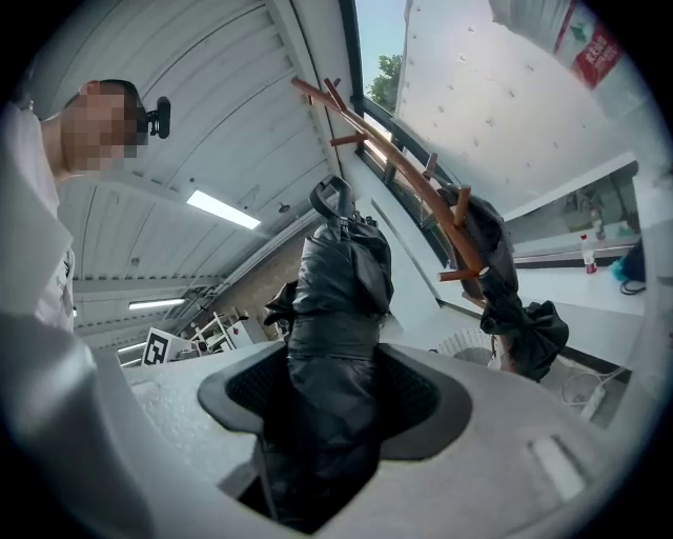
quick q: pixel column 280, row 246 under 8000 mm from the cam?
Yes.

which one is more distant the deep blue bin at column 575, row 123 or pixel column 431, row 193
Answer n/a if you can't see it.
n/a

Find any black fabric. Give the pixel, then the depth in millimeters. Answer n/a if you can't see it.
column 333, row 317, 99 mm

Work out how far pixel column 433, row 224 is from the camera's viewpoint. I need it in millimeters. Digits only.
1755

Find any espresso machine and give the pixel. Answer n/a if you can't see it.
n/a

